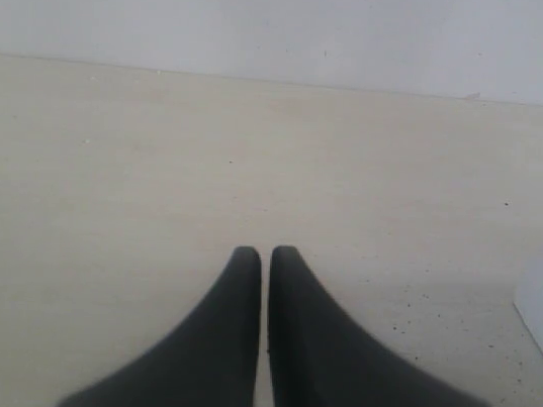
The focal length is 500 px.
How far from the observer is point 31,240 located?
378 millimetres

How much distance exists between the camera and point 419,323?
35.9 centimetres

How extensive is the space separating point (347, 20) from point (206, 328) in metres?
0.621

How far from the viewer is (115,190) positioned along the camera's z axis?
44.0 cm

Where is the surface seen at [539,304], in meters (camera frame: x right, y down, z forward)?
(0.189, 0.071, 0.361)

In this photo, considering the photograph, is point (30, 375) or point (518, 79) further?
point (518, 79)

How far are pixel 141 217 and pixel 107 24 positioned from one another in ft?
1.093

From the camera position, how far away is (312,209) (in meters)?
0.452

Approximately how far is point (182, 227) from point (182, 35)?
0.331m

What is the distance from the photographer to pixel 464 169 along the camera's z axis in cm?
54.6

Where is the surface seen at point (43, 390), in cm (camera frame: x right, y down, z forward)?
(-12.7, 10.4, 28.7)

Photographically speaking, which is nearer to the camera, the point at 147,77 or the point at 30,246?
the point at 30,246

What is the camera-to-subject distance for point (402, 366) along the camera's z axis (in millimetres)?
70

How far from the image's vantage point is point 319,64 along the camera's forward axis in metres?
0.669

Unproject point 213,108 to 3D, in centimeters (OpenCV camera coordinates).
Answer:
(-6.9, -11.4, 59.1)

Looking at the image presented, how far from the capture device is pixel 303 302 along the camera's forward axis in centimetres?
9.0

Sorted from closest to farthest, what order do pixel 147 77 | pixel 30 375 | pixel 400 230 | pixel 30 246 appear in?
pixel 30 375, pixel 30 246, pixel 400 230, pixel 147 77

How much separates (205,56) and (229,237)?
0.339 m

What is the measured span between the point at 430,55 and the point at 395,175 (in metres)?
0.244

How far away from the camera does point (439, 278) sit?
399 millimetres

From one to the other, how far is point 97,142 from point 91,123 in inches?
1.58

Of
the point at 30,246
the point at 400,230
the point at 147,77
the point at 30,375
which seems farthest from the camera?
the point at 147,77

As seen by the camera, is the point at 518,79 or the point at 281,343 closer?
the point at 281,343
